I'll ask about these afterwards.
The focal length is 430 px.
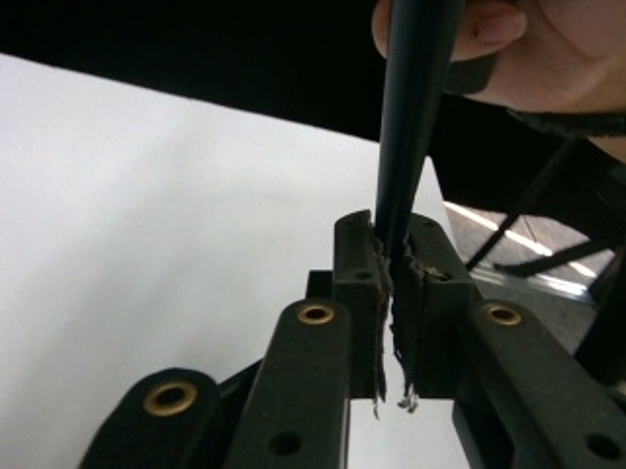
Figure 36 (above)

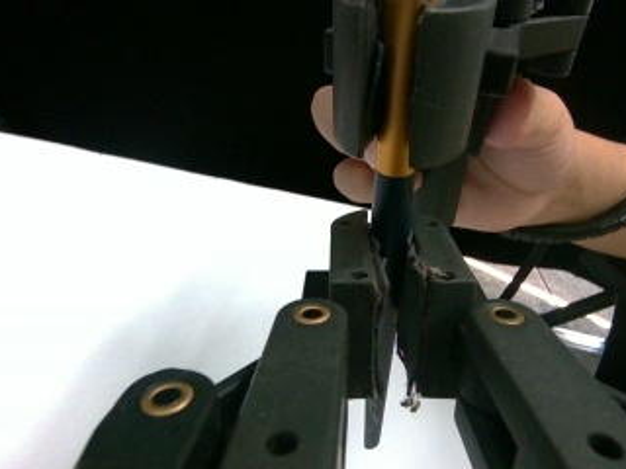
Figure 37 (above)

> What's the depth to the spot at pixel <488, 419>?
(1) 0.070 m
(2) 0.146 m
1
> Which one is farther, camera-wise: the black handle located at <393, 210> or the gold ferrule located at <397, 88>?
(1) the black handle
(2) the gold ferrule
1
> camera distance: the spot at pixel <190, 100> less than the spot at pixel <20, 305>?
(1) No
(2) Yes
1
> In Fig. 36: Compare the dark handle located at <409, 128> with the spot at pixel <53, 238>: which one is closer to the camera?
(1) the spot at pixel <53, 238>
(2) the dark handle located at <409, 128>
2
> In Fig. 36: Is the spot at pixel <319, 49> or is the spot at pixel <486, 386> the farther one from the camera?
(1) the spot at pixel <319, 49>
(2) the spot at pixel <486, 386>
1
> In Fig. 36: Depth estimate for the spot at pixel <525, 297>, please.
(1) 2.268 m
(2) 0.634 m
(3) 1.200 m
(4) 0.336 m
3
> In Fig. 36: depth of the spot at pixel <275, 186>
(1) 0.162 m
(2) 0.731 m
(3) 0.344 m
3
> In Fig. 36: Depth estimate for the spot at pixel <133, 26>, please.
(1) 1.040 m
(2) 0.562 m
1
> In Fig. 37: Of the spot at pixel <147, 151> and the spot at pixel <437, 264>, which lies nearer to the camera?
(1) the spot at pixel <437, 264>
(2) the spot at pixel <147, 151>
1
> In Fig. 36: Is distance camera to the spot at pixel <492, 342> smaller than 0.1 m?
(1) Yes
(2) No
1
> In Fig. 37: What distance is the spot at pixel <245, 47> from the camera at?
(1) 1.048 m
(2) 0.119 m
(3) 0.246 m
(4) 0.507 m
1
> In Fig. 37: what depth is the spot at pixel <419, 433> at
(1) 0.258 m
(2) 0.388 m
1
